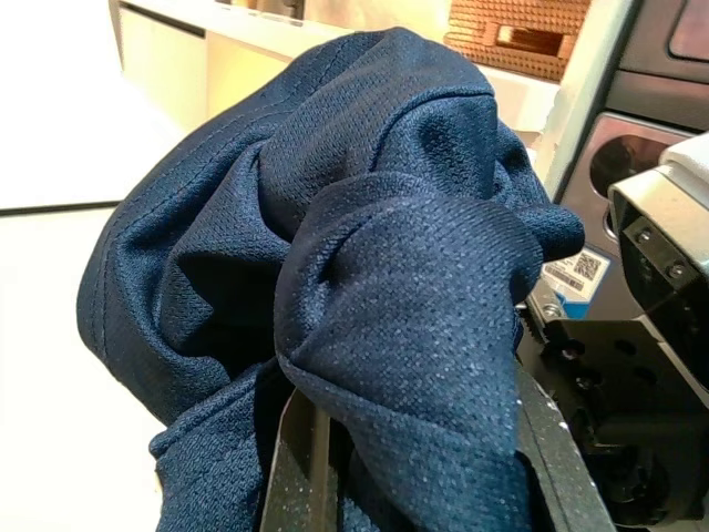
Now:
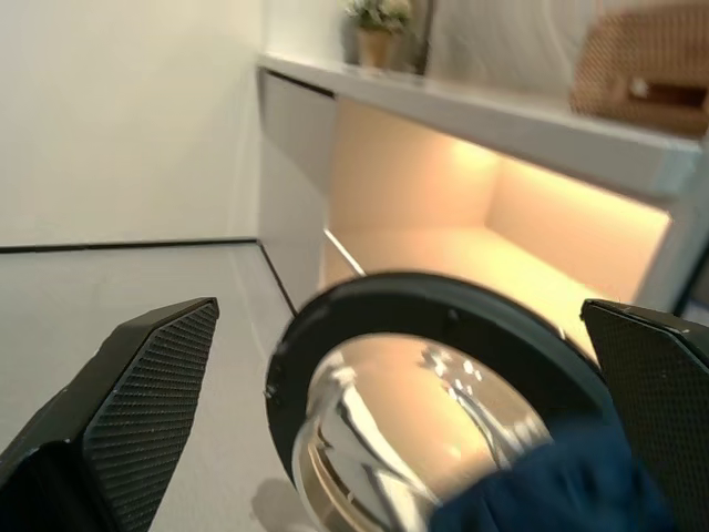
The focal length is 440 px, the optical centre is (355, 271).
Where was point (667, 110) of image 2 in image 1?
[529, 56]
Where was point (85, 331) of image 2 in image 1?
out of view
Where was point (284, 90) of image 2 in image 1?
[145, 27]
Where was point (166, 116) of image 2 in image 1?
out of view
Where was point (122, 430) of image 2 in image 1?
on the gripper
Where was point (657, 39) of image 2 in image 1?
out of view
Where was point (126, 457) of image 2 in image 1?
on the gripper
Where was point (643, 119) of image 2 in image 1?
[509, 64]
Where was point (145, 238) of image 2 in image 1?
out of view
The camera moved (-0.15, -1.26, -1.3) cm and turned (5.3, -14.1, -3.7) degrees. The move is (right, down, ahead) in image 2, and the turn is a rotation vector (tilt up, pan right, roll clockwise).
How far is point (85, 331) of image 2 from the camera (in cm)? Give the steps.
Same point in image 1: out of view, so can't triangulate
Estimated depth ≈ 111.4 cm
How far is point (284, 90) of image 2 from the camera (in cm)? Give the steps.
Same point in image 1: (145, 27)
Lens distortion: small
With the camera's turn undone = (145, 27) rotated by (-5.3, 14.1, 3.7) degrees = (285, 85)
Parallax in y = 85 − 90 = -5 px, too small to triangulate
Estimated depth ≈ 119.8 cm
